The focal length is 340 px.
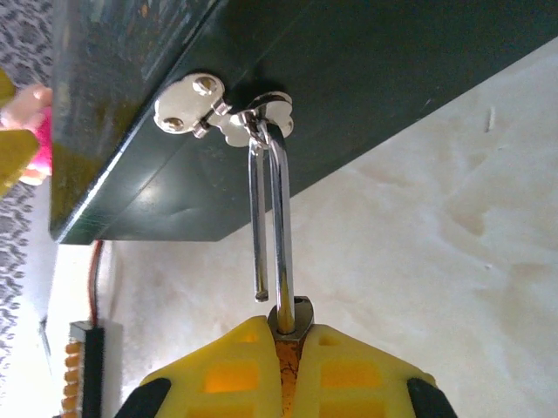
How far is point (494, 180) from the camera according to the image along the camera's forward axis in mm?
102

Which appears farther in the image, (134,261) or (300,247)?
(134,261)

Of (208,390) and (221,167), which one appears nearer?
(208,390)

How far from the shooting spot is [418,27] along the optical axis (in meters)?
0.075

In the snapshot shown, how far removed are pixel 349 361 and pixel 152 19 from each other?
90 mm

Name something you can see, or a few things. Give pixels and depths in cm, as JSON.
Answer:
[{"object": "metal hasp", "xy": [222, 113], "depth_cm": 8.6}]

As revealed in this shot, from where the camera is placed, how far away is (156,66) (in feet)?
0.256

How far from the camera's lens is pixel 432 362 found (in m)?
0.112

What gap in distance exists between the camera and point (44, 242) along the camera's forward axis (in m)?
0.590

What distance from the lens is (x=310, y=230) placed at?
155mm

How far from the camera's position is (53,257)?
605mm

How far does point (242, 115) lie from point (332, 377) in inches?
2.52

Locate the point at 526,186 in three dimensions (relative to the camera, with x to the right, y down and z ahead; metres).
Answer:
(0.070, -0.007, 0.096)

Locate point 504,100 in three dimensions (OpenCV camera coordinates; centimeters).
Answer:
(6.7, -3.4, 10.1)

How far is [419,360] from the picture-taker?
4.52 inches

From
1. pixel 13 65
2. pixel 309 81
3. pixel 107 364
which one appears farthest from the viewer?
pixel 13 65

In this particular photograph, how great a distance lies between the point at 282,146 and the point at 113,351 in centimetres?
33.1

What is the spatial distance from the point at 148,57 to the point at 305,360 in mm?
78
